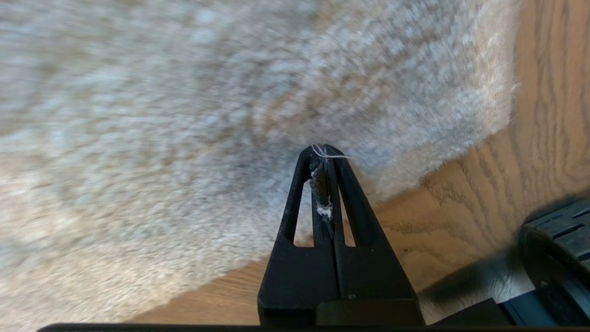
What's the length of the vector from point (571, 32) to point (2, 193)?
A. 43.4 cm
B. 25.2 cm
B. 25.2 cm

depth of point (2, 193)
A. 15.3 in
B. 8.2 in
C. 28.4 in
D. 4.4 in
D. 4.4 in

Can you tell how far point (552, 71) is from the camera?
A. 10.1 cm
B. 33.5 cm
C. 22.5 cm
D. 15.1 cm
D. 15.1 cm

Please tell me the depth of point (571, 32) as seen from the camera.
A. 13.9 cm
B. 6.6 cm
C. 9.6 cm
A. 13.9 cm

